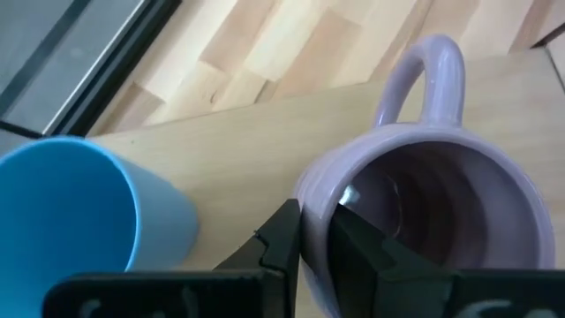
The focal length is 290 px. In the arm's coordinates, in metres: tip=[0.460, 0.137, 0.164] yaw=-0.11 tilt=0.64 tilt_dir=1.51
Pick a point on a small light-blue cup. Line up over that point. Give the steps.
Small light-blue cup: at (71, 203)
Where the gripper would land: (311, 211)
Gap right in the image ≈ -0.131 m
Gap up in the image ≈ 0.011 m
Image right, in the arm's axes = (cos(yaw), sin(yaw)) = (cos(-0.11), sin(-0.11)) = (0.994, -0.110)
Image up, in the arm's axes = (-sin(yaw), cos(yaw)) = (0.110, 0.994)
Move = gap right · image right + gap up · image up = -0.131 · (0.994, -0.110) + 0.011 · (0.110, 0.994) = (-0.129, 0.025) m
Target = tip + move = (0.460, 0.137) + (-0.129, 0.025) = (0.331, 0.162) m
Length of the move = √((-0.129)² + 0.025²) = 0.131 m
Lined up already (within 0.02 m)? 0.131 ≥ 0.02, so no
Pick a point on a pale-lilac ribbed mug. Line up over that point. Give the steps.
Pale-lilac ribbed mug: at (432, 203)
Where the gripper would land: (311, 211)
Gap right in the image ≈ 0.063 m
Gap up in the image ≈ 0.008 m
Image right, in the arm's axes = (cos(yaw), sin(yaw)) = (cos(-0.11), sin(-0.11)) = (0.994, -0.110)
Image up, in the arm's axes = (-sin(yaw), cos(yaw)) = (0.110, 0.994)
Move = gap right · image right + gap up · image up = 0.063 · (0.994, -0.110) + 0.008 · (0.110, 0.994) = (0.064, 0.001) m
Target = tip + move = (0.460, 0.137) + (0.064, 0.001) = (0.524, 0.138) m
Length of the move = √(0.064² + 0.001²) = 0.064 m
Lined up already (within 0.02 m)? 0.064 ≥ 0.02, so no
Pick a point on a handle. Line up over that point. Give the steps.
Handle: at (432, 71)
Where the gripper would land: (311, 211)
Gap right in the image ≈ 0.046 m
Gap up in the image ≈ 0.049 m
Image right, in the arm's axes = (cos(yaw), sin(yaw)) = (cos(-0.11), sin(-0.11)) = (0.994, -0.110)
Image up, in the arm's axes = (-sin(yaw), cos(yaw)) = (0.110, 0.994)
Move = gap right · image right + gap up · image up = 0.046 · (0.994, -0.110) + 0.049 · (0.110, 0.994) = (0.051, 0.044) m
Target = tip + move = (0.460, 0.137) + (0.051, 0.044) = (0.511, 0.181) m
Length of the move = √(0.051² + 0.044²) = 0.067 m
Lined up already (within 0.02 m)? 0.067 ≥ 0.02, so no
